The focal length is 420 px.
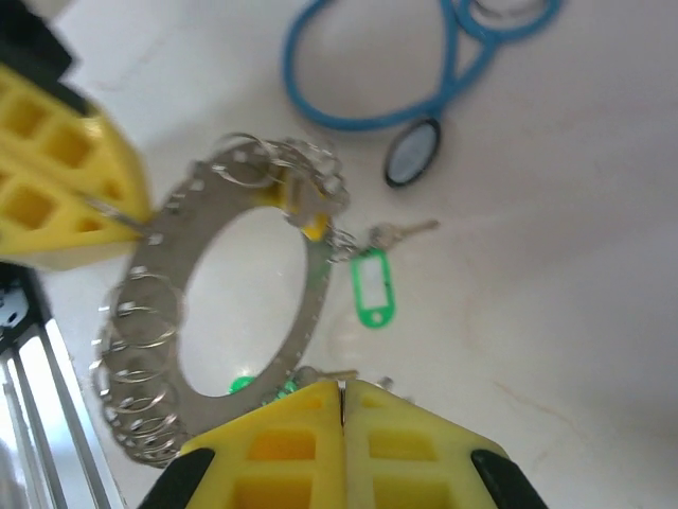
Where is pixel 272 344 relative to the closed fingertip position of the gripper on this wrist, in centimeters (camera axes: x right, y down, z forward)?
(-4.0, 2.1, 16.0)

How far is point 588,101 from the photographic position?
234 mm

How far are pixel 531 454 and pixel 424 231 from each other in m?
0.12

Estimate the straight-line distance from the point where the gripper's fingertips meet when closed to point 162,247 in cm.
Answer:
7.3

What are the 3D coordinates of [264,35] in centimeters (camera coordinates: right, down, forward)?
(-6.2, -18.7, 35.3)

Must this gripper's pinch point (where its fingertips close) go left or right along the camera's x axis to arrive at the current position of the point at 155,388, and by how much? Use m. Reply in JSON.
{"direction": "left", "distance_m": 0.060}

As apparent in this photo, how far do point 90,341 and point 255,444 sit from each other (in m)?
0.30

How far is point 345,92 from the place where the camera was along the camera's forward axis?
29.9 cm

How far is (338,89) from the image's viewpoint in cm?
30.3

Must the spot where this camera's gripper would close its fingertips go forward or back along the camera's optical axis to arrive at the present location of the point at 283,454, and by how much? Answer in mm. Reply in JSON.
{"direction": "back", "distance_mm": 21}

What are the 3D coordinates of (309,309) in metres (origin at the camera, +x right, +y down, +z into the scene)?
(-0.016, 0.032, 0.246)

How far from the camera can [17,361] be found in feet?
1.09

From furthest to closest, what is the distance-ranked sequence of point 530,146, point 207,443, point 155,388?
point 530,146, point 155,388, point 207,443

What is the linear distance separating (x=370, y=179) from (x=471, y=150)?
64 millimetres

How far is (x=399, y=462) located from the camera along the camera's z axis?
0.199ft

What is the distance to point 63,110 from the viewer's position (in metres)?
0.11

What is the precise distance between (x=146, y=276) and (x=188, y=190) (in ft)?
0.10

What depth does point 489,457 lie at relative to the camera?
0.201 ft

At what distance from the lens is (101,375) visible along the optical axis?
4.87 inches

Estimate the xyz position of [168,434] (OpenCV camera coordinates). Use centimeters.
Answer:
(-5.7, 6.1, 13.9)

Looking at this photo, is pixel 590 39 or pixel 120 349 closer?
pixel 120 349

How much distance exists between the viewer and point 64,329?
32.4 centimetres

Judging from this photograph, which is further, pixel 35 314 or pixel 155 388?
pixel 35 314

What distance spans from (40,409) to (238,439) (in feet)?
1.07

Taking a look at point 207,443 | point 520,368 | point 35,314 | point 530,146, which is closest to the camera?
point 207,443

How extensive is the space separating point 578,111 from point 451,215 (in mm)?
92

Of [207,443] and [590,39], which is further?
[590,39]
